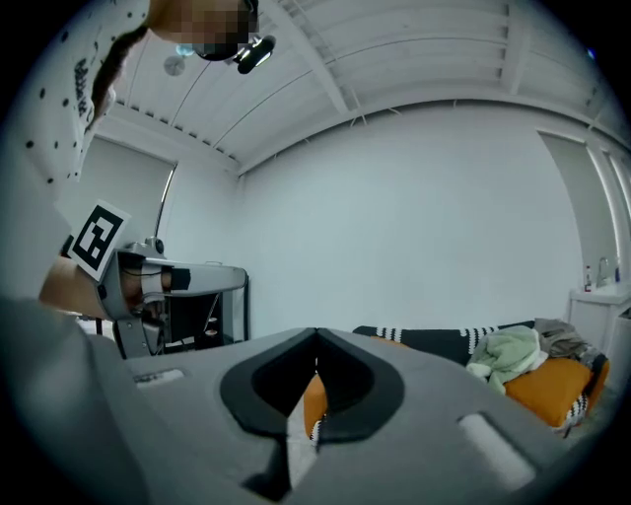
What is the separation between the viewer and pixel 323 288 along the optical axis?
126.3cm

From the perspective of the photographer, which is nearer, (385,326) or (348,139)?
(385,326)

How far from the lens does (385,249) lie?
106.4 cm

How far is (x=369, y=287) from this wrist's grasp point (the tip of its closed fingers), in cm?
107.4

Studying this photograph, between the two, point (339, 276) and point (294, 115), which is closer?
point (339, 276)

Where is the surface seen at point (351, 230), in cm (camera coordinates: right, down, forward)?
(28.9, -19.2, 121.8)

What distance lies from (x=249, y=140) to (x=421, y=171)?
2.110 meters

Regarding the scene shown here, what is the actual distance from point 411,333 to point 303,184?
5.532 feet

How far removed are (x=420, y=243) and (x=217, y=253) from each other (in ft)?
7.640

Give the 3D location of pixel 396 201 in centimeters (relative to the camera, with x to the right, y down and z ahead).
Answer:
(63.0, -40.7, 106.0)

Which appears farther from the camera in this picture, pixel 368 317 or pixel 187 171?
pixel 187 171

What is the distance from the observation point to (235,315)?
5.600ft

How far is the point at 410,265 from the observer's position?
37.73 inches

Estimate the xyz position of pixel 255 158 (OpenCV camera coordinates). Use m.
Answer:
(-0.873, -1.361, 1.837)

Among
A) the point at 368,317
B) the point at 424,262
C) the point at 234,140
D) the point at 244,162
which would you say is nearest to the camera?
the point at 424,262

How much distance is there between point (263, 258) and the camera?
1.688 meters

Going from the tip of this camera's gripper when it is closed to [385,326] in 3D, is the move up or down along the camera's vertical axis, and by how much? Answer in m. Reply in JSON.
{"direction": "down", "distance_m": 0.488}

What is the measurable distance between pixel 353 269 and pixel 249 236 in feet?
4.723

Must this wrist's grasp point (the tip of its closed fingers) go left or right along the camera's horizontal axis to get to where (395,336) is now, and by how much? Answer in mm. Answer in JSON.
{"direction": "right", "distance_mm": 557}

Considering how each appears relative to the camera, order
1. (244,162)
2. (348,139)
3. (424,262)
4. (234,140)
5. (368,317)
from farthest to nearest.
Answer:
(244,162)
(234,140)
(348,139)
(368,317)
(424,262)

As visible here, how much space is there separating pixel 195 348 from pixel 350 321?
172.2 cm

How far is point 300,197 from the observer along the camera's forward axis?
154.8 cm

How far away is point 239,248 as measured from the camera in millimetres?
1989

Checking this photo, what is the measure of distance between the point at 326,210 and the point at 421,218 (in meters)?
0.803

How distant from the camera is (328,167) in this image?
4.670 ft

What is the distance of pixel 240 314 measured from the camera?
1.667m

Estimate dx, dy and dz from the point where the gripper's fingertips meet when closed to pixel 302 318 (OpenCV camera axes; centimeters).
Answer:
(-13.0, 55.4, 122.0)
